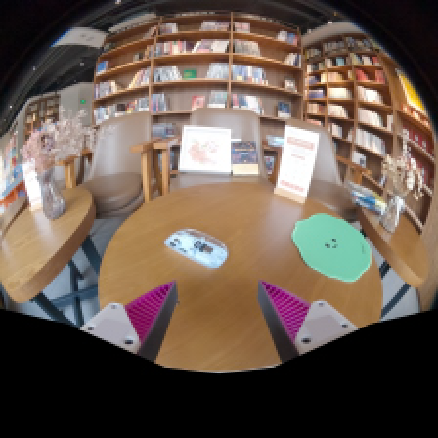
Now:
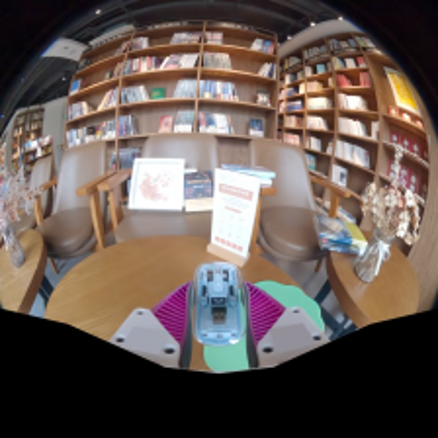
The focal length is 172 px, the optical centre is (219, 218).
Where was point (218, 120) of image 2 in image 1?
[249, 101]
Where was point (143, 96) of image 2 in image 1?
[176, 76]
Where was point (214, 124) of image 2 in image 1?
[245, 104]
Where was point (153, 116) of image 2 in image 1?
[185, 95]
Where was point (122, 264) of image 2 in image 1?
[202, 198]
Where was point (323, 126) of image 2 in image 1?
[344, 114]
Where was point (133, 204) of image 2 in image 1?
[183, 166]
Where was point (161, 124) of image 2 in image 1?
[193, 102]
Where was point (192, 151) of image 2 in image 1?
[236, 123]
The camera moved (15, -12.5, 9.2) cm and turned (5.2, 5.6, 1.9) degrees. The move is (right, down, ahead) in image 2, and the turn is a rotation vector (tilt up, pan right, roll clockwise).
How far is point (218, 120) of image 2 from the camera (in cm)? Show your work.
Match in image 1: (249, 101)
Lens distortion: too large to triangulate
Estimated depth: about 156.7 cm
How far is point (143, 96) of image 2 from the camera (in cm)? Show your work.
Match in image 1: (176, 76)
Lens distortion: too large to triangulate
Estimated depth: about 131.5 cm
